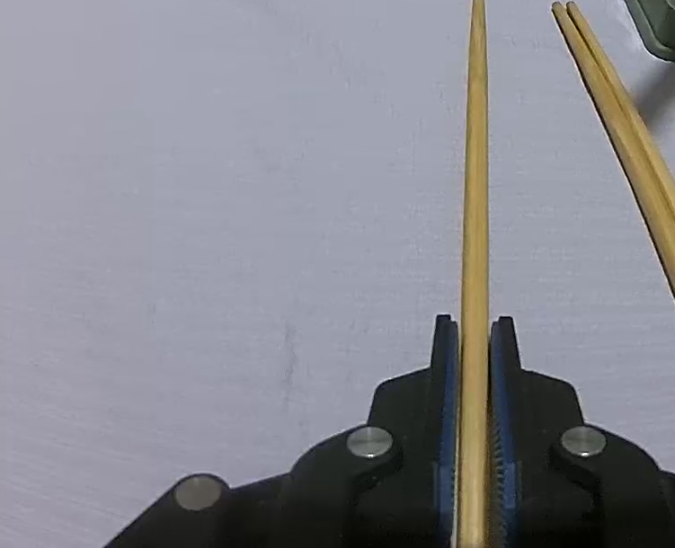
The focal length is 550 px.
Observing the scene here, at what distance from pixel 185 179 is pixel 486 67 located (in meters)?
0.116

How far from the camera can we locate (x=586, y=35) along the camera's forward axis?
195 millimetres

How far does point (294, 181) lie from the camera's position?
0.547 feet

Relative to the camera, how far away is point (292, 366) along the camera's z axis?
0.137m

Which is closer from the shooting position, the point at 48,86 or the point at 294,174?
the point at 294,174

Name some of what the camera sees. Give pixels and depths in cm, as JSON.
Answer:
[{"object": "table", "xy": [115, 200], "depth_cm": 16.8}]

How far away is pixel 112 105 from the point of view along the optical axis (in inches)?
7.56

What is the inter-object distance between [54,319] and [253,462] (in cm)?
7.3

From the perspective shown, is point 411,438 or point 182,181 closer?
point 411,438

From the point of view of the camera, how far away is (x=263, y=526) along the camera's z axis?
0.075 m

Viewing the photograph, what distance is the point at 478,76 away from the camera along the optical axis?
0.599 feet

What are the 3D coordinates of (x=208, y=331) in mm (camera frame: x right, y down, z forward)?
(-34, 15, 143)

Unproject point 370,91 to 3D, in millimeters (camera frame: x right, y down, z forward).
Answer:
(10, -64, 186)

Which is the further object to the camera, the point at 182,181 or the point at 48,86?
the point at 48,86

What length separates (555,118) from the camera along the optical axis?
175 mm

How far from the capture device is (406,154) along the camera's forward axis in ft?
0.557

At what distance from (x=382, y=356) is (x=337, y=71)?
110 millimetres

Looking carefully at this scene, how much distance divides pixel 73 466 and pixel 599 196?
0.561ft
